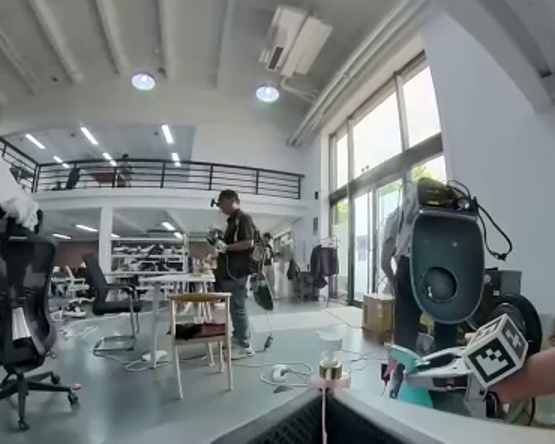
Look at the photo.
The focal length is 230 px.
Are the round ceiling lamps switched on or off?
On
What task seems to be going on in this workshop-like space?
Handling or testing gripper equipment
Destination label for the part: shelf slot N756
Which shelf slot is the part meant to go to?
The part should go to shelf slot N756.
Out of the spot at [198, 101] and the spot at [402, 366], which is closer in?
The spot at [402, 366]
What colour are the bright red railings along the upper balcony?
They're black, not red.
